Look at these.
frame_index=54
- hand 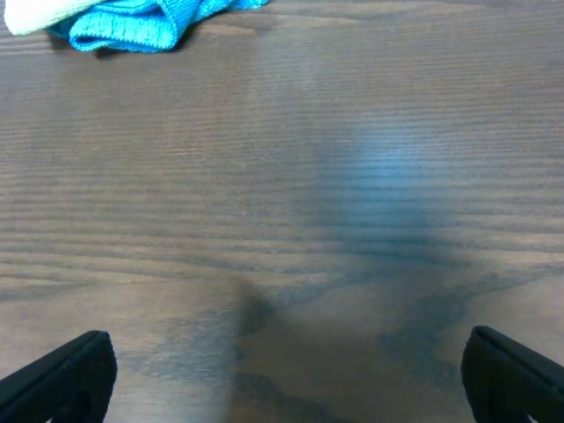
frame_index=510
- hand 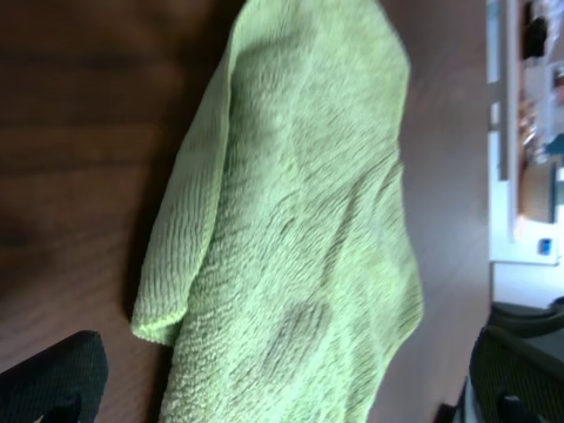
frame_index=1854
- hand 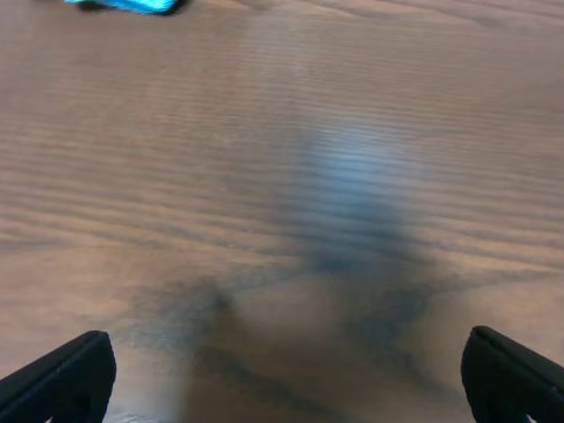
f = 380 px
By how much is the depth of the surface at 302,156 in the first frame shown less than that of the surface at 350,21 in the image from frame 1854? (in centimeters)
4.6 centimeters.
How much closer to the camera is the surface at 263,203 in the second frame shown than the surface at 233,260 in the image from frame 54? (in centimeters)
2.8 centimeters.
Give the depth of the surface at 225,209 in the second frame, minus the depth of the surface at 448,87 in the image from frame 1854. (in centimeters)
-9.5 centimeters.
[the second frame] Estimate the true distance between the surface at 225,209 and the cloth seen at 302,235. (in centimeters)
Roughly 8.2 centimeters.
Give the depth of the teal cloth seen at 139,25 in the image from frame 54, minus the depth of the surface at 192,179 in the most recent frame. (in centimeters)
5.1 centimeters.
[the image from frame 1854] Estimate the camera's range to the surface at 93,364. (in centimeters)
Roughly 8.8 centimeters.
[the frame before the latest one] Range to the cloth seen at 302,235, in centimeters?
Roughly 21.7 centimeters.
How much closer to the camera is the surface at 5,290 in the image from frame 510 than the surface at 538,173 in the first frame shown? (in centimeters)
8.7 centimeters.
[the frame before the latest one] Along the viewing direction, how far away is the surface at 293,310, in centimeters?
Roughly 21.1 centimeters.
